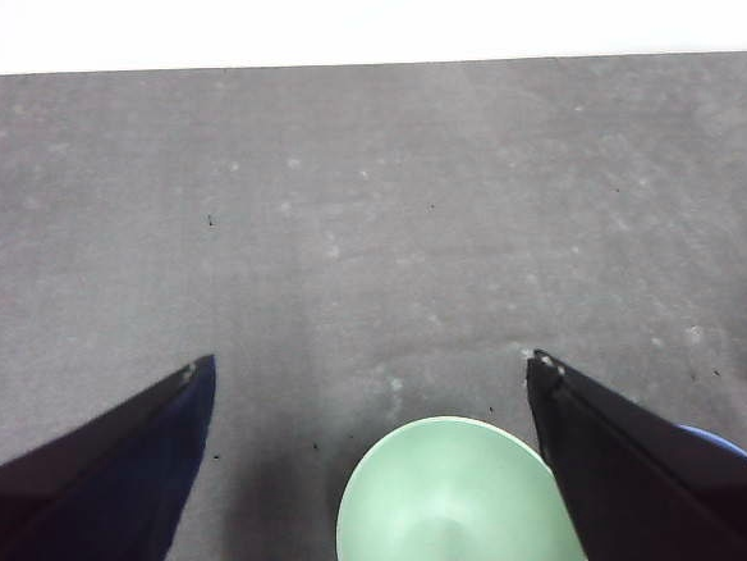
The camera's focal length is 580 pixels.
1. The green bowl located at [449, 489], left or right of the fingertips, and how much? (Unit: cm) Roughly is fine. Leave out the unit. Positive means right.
5
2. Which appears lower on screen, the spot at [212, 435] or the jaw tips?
the spot at [212, 435]
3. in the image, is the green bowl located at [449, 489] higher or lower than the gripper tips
lower
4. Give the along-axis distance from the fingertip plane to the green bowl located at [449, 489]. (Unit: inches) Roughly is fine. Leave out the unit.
8
